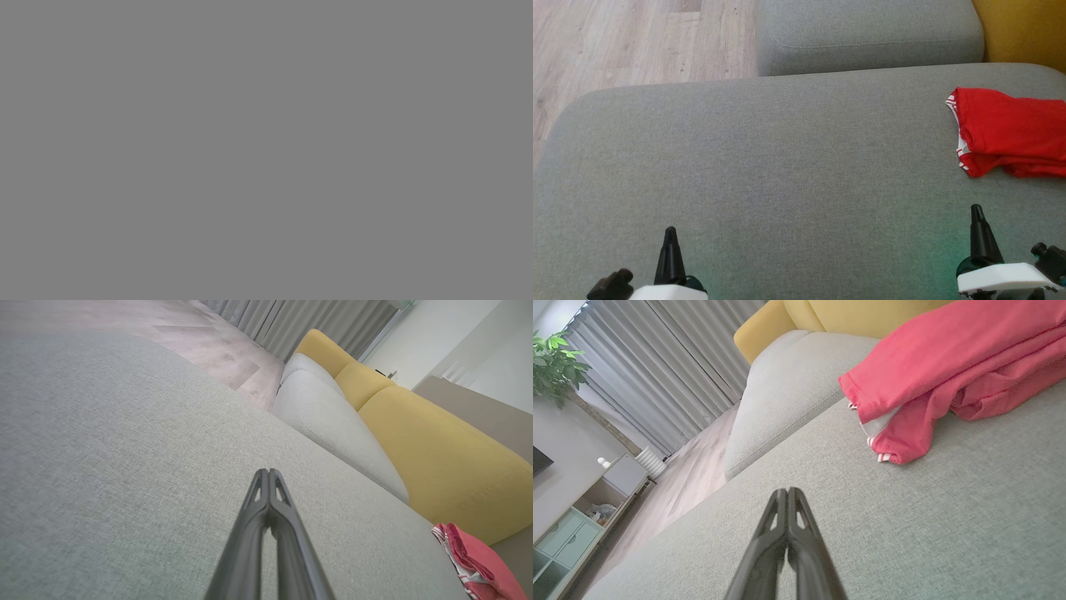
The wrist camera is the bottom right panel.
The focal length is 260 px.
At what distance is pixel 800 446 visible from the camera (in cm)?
36.7

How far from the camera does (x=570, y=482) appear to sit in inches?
92.10

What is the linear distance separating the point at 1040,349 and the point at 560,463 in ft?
10.982

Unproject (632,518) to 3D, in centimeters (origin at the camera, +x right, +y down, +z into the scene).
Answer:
(-166.1, 67.6, 239.1)

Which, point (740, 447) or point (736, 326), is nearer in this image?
point (740, 447)

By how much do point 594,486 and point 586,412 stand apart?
102.9 cm

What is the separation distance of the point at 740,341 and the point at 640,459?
1.817m

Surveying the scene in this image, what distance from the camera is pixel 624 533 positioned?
2166 mm

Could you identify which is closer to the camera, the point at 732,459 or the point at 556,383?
the point at 732,459

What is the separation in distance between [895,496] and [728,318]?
359.0cm

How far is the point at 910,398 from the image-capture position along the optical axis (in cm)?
21.4

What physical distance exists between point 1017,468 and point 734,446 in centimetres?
62.8

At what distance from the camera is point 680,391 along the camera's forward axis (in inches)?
139.49

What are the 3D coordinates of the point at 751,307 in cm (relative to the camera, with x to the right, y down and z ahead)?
(-58.1, -171.9, 323.5)

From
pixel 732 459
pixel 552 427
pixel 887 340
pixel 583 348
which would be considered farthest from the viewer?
pixel 583 348

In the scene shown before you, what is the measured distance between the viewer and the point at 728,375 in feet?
11.545

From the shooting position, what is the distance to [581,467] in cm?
252.9

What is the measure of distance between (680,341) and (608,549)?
100.66 inches

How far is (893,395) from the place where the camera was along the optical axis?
21.9 centimetres

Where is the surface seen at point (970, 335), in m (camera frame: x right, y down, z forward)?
(0.135, -0.090, 0.216)

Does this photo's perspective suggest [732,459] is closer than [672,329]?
Yes

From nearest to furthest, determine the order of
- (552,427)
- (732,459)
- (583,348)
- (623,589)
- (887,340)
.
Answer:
(887,340), (623,589), (732,459), (552,427), (583,348)

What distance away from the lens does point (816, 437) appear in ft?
1.190
